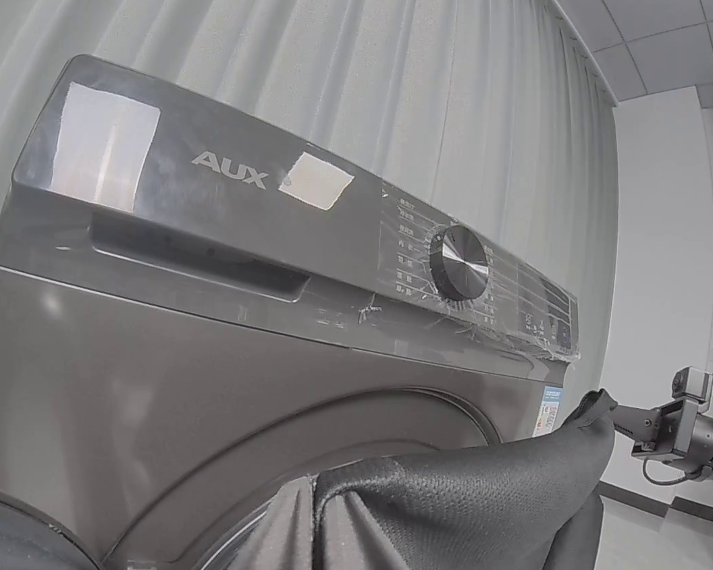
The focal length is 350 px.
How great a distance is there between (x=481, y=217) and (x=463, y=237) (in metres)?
1.014

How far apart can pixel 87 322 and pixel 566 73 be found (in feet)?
8.476

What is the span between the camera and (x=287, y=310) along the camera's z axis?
205 mm

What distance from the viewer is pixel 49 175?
12.2 centimetres

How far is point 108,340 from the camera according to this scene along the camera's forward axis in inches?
5.91

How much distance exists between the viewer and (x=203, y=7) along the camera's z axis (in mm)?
638

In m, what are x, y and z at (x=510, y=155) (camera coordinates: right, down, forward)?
(0.629, -0.522, 1.338)

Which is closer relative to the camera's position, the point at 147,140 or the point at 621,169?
the point at 147,140

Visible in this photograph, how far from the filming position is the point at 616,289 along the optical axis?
2203 mm

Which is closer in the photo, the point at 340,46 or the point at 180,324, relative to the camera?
the point at 180,324

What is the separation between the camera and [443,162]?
110.0cm

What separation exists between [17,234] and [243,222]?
0.117m

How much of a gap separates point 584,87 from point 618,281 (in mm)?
1360

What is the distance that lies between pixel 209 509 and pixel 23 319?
16.2cm

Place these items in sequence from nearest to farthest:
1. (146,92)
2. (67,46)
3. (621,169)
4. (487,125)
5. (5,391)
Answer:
(5,391) → (146,92) → (67,46) → (487,125) → (621,169)

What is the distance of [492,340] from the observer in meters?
0.323

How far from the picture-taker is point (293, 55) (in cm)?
79.0

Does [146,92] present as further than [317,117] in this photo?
No

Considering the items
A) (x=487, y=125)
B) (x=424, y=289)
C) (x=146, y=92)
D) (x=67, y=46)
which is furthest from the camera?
(x=487, y=125)

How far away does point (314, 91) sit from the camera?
825 millimetres

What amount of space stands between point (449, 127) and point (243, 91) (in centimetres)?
70.3

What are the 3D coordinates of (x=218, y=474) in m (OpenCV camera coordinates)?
(-0.085, 0.121, 0.193)

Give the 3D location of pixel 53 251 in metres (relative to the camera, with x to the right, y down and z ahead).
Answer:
(-0.146, -0.018, 0.133)
